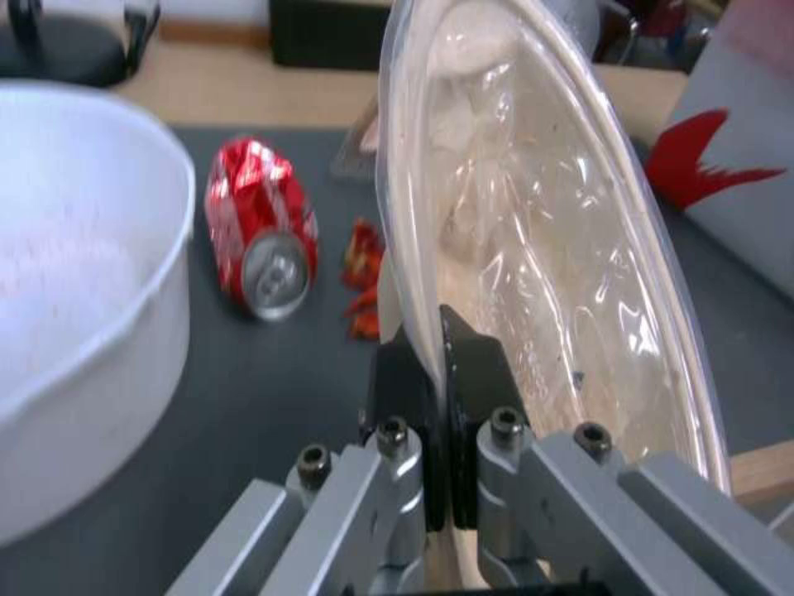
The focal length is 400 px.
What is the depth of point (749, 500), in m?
0.29
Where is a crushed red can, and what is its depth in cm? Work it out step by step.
Pixel: (260, 213)
Edge pixels: (210, 238), (315, 217)
Size in the image = √((315 − 210)² + (238 − 217)²) = 107 px
True size ≈ 8.3 cm
Depth = focal length × true size / size in the image = 400 × 8.3 / 107 = 31.0 cm
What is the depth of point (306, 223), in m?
0.34
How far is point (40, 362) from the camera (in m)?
0.26
